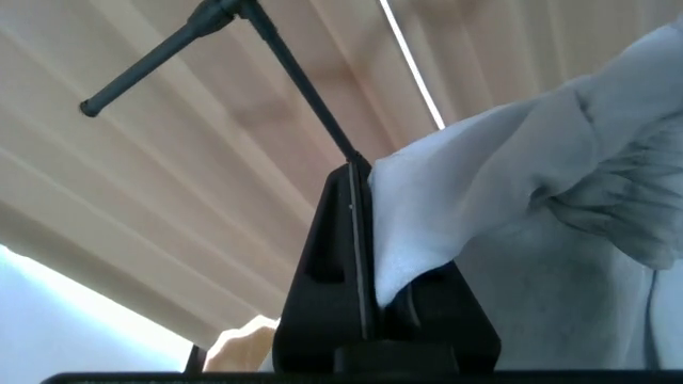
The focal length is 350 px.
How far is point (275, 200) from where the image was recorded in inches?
35.93

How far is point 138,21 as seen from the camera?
24.07 inches

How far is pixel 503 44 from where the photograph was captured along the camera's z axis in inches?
24.90

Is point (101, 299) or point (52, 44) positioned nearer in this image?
point (52, 44)

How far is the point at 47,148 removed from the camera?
0.811 metres

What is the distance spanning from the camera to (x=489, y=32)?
0.620 metres

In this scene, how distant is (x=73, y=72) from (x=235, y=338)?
1204mm

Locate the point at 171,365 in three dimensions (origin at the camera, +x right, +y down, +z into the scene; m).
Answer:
(-0.684, 0.719, 1.416)

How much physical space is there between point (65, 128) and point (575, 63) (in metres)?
1.075

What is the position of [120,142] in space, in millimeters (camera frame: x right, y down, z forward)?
(-499, -112, 793)

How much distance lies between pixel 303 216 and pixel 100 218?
58.2cm

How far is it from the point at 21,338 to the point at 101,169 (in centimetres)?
65.4

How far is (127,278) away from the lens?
47.30 inches

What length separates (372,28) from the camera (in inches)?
24.28

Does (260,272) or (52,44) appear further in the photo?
(260,272)

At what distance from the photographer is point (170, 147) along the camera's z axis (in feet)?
2.608

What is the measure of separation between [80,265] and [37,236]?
15.6cm

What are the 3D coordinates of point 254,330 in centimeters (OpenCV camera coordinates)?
(-34.6, 58.1, 144.3)

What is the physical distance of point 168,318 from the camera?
1378 millimetres

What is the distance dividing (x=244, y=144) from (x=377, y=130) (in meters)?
0.298
